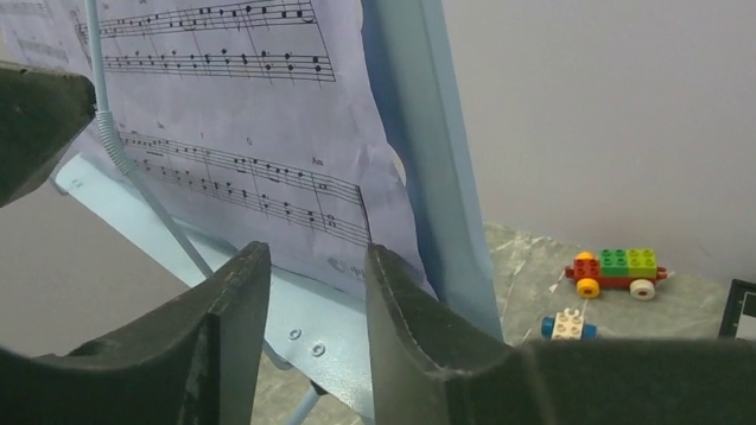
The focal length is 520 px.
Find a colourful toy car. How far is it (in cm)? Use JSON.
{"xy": [623, 268], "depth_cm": 66.2}
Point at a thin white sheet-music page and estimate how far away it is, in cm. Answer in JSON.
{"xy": [246, 110], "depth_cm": 16.3}
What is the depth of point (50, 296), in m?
0.752
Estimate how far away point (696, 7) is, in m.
0.494
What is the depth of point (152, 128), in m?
0.226
